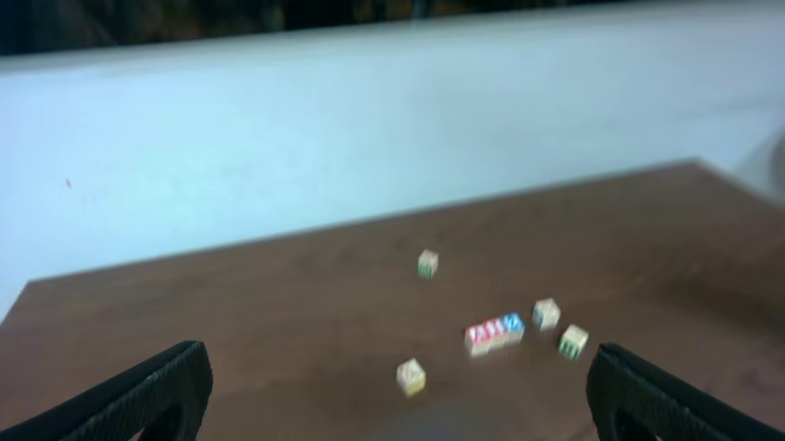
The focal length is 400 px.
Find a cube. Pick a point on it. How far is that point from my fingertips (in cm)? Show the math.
Where the fingertips would meet: pixel (391, 361), depth: about 9.5 cm
Cube: pixel (410, 369), depth: about 57.3 cm
Ahead = object depth - fingertip depth = 57.3 - 9.5 = 47.8 cm
Right of the fingertips: about 2.2 cm
Down from the fingertips: about 18.1 cm
Total distance = sqrt(ahead^2 + right^2 + down^2) = sqrt(47.8^2 + 2.2^2 + 18.1^2) = 51.2 cm
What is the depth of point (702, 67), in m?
0.945
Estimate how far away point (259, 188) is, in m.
0.833
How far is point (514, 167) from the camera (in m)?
0.966
